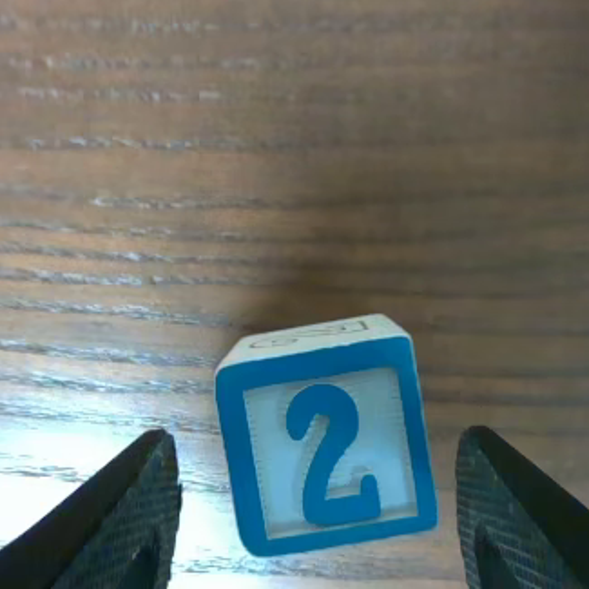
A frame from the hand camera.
### The block near (318,383) is the target. How far do I shift sideways and vertically to align (cm)? Number only. Count right and up as positive.
(0.1, 2.0)

### So how far away from us is the block near (318,383) in this picture (cm)? Number only.
8.4

